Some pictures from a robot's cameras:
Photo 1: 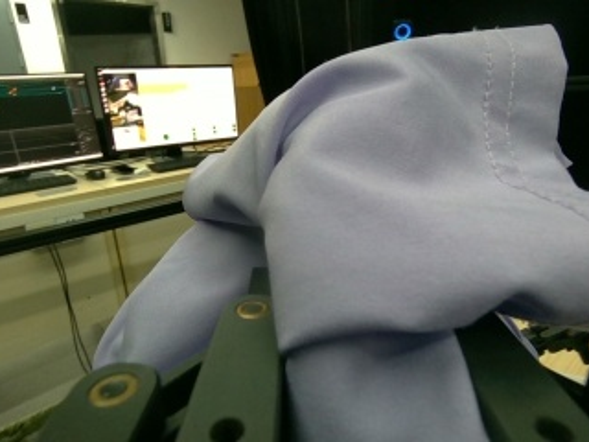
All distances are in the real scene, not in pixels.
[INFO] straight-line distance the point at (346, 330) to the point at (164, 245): 162 cm
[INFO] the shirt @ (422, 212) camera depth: 7 cm
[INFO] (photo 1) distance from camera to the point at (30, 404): 142 cm
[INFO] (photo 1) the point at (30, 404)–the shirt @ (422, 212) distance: 179 cm
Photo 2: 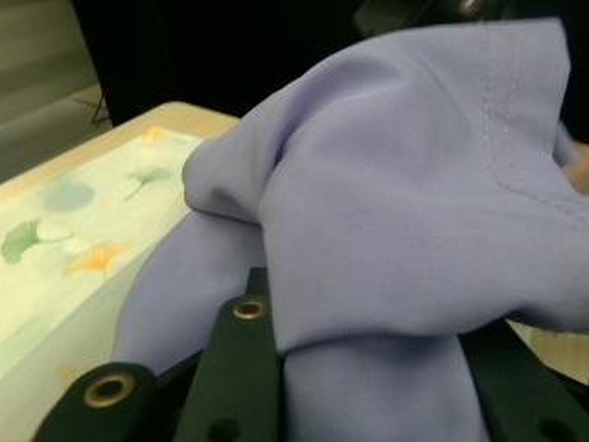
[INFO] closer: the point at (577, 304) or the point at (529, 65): the point at (577, 304)
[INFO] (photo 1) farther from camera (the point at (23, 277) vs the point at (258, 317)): the point at (23, 277)
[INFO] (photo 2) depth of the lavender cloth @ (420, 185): 8 cm
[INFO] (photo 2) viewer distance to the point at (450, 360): 6 cm
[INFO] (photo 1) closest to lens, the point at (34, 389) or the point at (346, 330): the point at (346, 330)
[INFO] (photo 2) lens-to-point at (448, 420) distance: 6 cm
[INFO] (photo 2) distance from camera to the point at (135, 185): 44 cm
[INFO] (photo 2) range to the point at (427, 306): 6 cm
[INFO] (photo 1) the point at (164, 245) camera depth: 160 cm
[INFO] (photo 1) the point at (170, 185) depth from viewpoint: 151 cm
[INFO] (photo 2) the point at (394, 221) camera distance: 7 cm
